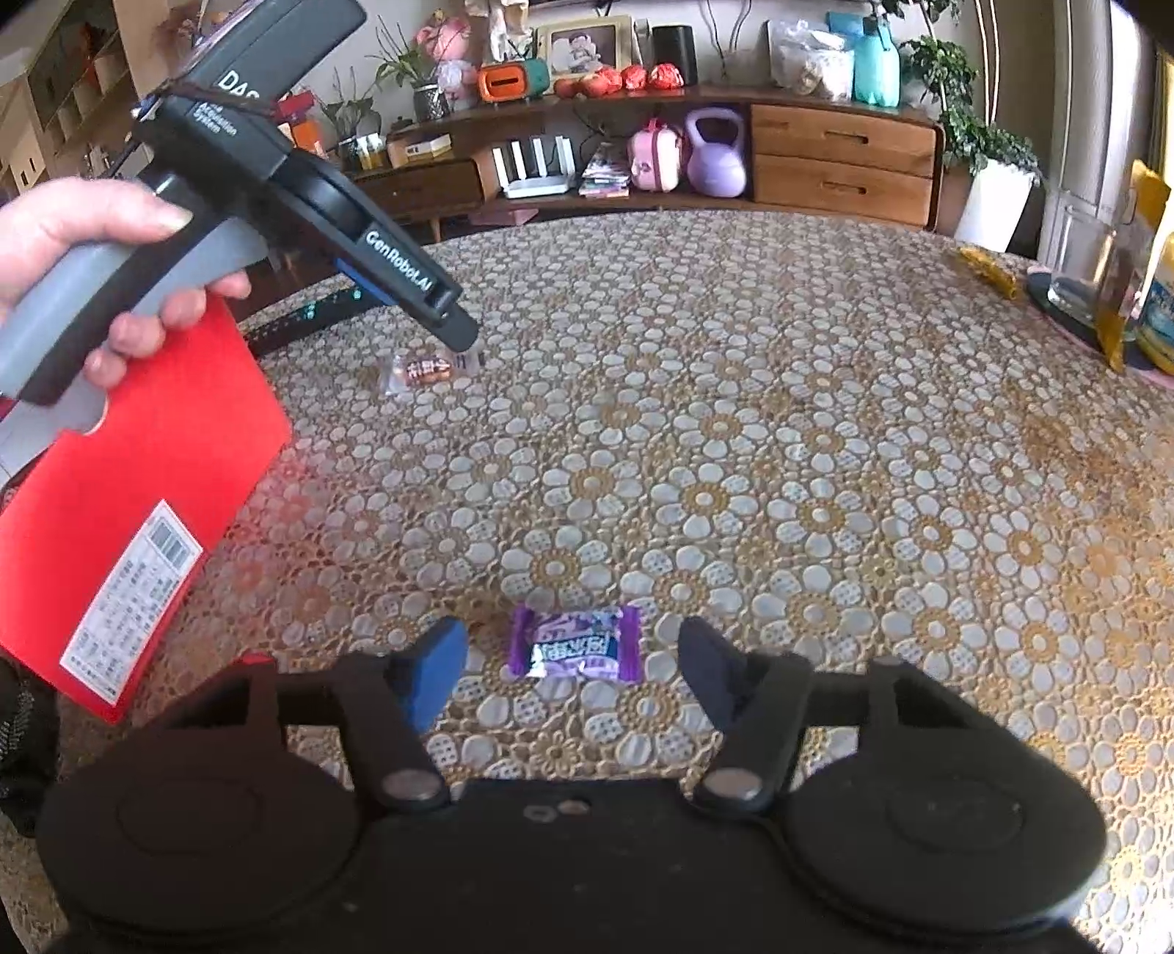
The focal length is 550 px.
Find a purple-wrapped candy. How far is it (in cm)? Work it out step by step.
Pixel: (593, 643)
Edges: (511, 643), (638, 644)
Size in pixels = √((638 − 511)² + (644 − 643)²) = 127 px
Real size ≈ 4.3 cm
Distance from the camera = focal length × real size ÷ size in pixels = 550 × 4.3 ÷ 127 = 18.6 cm
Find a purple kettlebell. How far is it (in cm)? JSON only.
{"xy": [715, 164], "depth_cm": 125.9}
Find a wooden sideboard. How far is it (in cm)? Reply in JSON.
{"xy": [858, 160], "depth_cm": 108.0}
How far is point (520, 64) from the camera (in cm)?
126.9
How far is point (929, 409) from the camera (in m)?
0.236
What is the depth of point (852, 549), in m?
0.192
